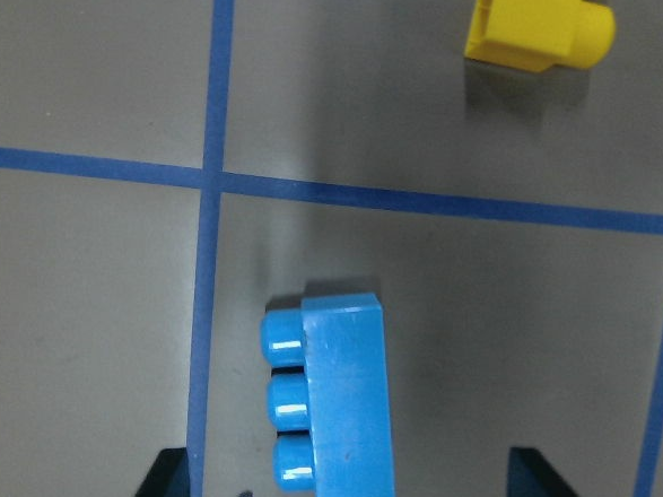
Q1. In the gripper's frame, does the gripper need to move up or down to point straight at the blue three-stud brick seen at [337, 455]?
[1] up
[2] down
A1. 2

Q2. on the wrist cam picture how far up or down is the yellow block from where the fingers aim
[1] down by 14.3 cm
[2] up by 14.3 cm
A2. 2

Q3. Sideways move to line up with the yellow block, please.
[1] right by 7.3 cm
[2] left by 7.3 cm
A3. 1

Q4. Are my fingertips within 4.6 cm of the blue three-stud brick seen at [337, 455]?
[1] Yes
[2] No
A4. 2

